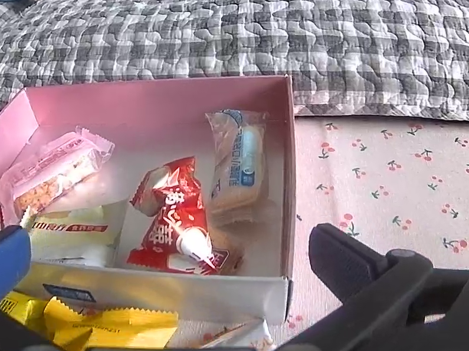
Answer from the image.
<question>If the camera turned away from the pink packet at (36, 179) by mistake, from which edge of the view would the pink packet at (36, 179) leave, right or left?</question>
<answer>Left</answer>
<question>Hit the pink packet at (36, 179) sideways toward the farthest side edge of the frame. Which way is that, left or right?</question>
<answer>Right</answer>
